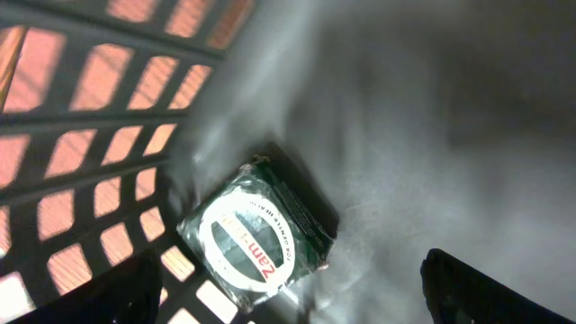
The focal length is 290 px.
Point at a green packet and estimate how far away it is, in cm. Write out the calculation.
Position in the image: (253, 232)
Edges: (211, 273), (316, 190)
Apparent size = sqrt((316 - 211)**2 + (273 - 190)**2) = 134 px
Actual size ~ 7.8 cm
Depth = focal length * actual size / apparent size = 290 * 7.8 / 134 = 16.9 cm
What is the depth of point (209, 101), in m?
0.172
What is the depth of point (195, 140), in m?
0.180
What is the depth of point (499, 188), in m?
0.142
